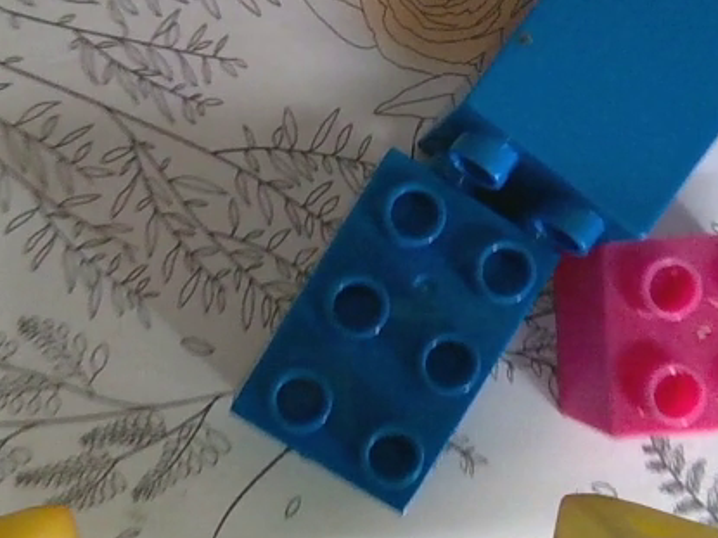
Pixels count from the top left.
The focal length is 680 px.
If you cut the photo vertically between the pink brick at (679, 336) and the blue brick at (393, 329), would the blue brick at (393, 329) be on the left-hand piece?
yes
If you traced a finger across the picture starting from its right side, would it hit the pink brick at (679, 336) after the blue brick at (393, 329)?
no
